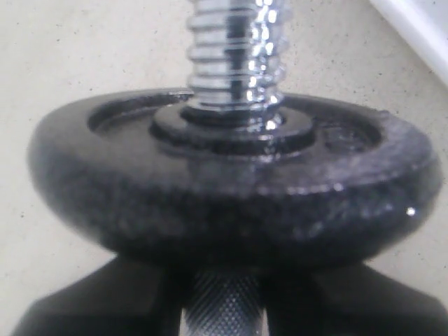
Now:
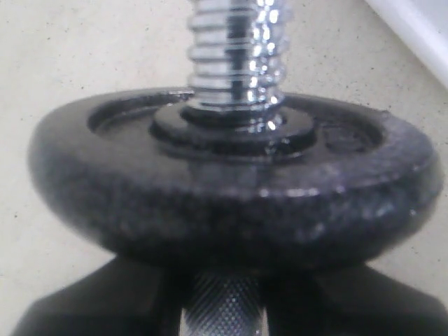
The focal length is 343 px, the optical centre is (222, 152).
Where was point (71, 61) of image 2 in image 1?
[80, 63]
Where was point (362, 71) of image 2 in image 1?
[370, 76]
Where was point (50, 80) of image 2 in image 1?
[59, 82]
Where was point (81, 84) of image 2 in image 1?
[89, 85]
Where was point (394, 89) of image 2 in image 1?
[402, 94]
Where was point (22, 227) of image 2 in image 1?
[28, 227]
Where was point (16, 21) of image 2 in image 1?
[26, 22]
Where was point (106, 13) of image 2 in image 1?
[116, 16]
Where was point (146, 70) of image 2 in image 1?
[154, 72]
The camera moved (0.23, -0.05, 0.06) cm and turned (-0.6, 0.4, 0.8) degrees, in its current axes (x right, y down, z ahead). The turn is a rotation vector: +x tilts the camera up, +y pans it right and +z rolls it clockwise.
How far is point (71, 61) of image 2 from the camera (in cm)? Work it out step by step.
In image 1: (80, 63)
Lens distortion: small
Without the rotation = (80, 63) rotated by (0.6, -0.4, -0.8) degrees = (76, 61)
Disparity in x = 76 - 71 = 5 px, too small to triangulate
Estimated depth: about 22.1 cm
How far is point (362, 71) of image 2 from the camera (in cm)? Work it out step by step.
In image 1: (370, 76)
Lens distortion: small
Without the rotation = (370, 76) rotated by (0.6, -0.4, -0.8) degrees = (366, 70)
Disparity in x = 366 - 362 = 4 px, too small to triangulate
Estimated depth: about 17.8 cm
